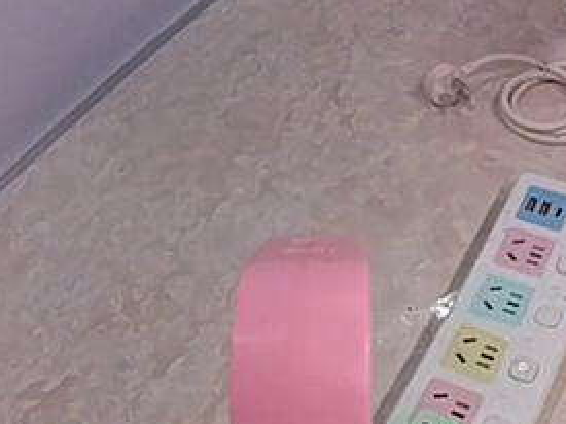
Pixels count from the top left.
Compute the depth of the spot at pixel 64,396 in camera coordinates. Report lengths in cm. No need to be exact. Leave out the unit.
49
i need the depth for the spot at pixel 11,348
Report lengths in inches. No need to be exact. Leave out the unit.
21
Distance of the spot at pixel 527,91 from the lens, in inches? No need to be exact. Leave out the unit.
24
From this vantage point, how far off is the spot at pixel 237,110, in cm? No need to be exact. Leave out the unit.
68
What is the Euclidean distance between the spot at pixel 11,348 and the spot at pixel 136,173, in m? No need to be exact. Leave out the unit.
0.20
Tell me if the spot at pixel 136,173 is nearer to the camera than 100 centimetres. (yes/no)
yes
